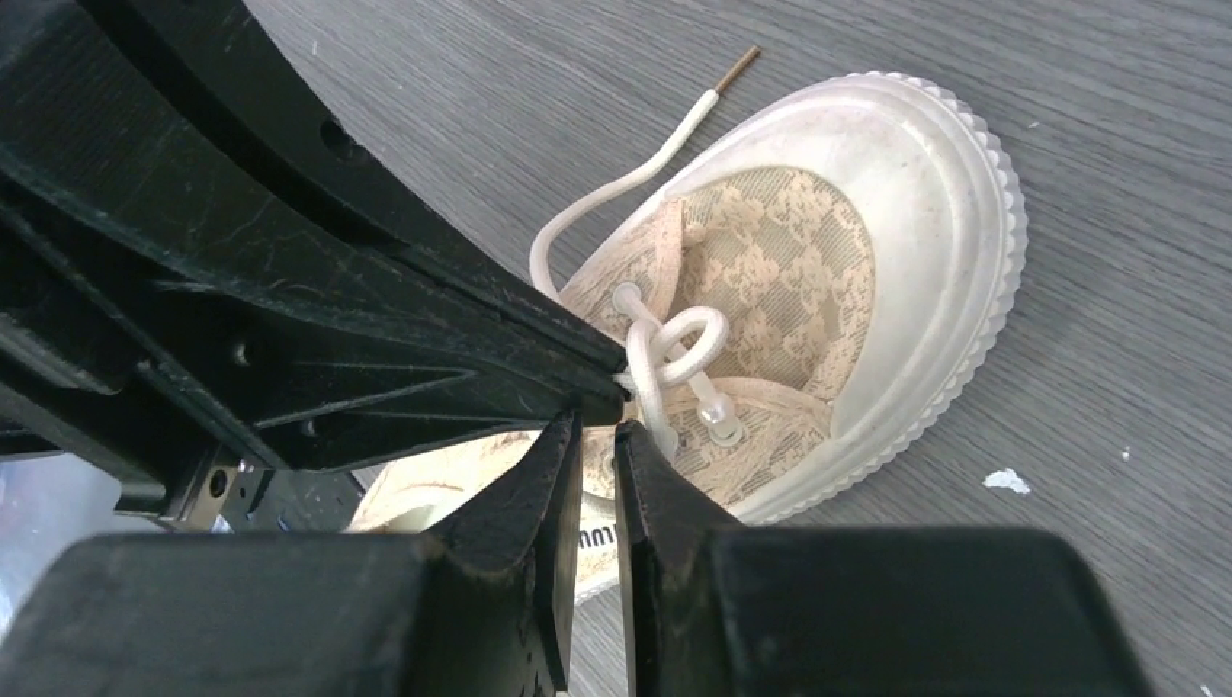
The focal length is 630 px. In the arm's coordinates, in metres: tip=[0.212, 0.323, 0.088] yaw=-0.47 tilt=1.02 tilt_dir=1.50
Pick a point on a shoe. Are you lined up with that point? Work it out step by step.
Shoe: pixel (823, 247)
Spot straight below the gripper: (718, 413)
Gap right in the picture ≈ 0.046 m
Gap up in the picture ≈ 0.045 m
Picture right, in the arm's axes = (cos(yaw), sin(yaw)) = (cos(-0.47), sin(-0.47)) = (0.892, -0.453)
Picture up, in the arm's axes = (-sin(yaw), cos(yaw)) = (0.453, 0.892)
Move = gap right × picture right + gap up × picture up = 0.046 × (0.892, -0.453) + 0.045 × (0.453, 0.892) = (0.061, 0.019) m
New position = tip + move = (0.212, 0.323) + (0.061, 0.019) = (0.273, 0.342) m
Distance to move = √(0.061² + 0.019²) = 0.064 m
Lined up (within 0.02 m)? 0.064 ≥ 0.02, so no
